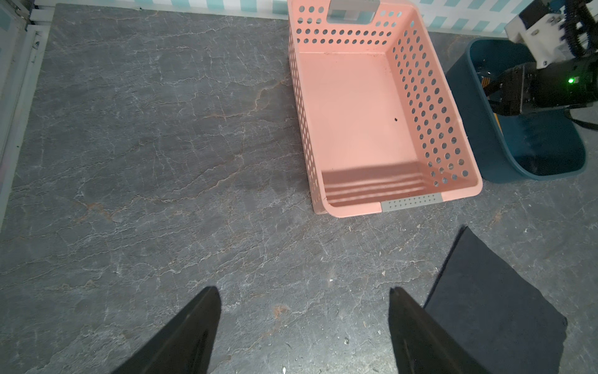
> what's the side-to-side gap from the fingers to the basket at (389, 156)
Reply in plain English.
5.8 inches to the right, approximately.
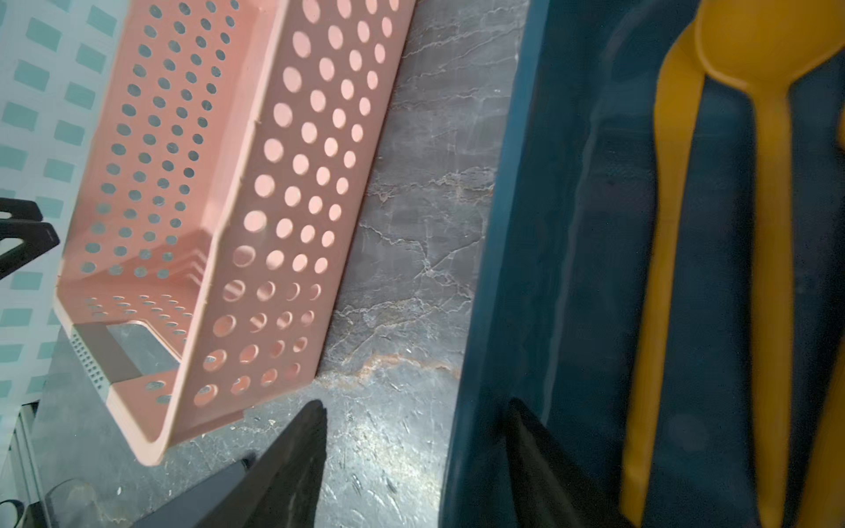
> what's the side-to-side gap from the fingers to the blue tub at (564, 265)
Reply in plain English.
2.6 inches to the right, approximately.
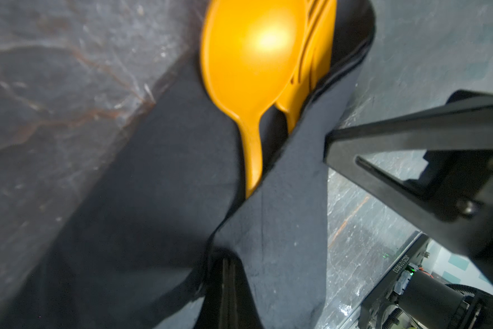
> what's the side-to-side gap from the fingers to the spoon at (252, 34)
Reply in plain English.
0.4 inches to the right, approximately.
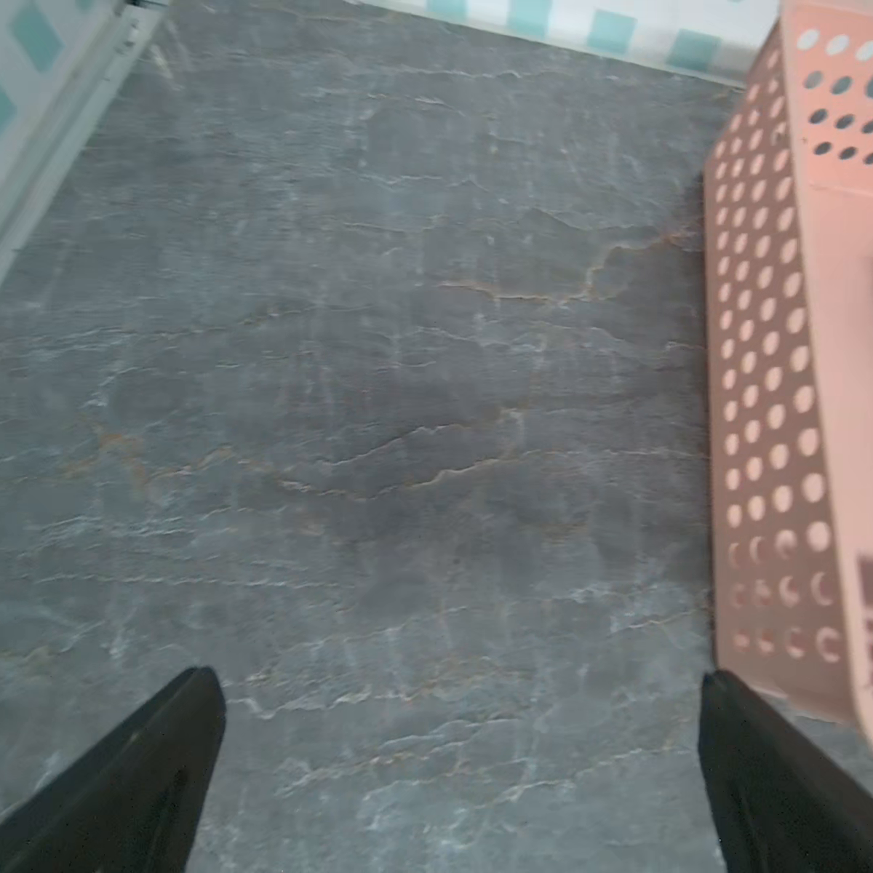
> what's the side-to-side gap from the fingers to the pink basket at (857, 620)
Reply in plain English.
4.4 inches to the right, approximately.
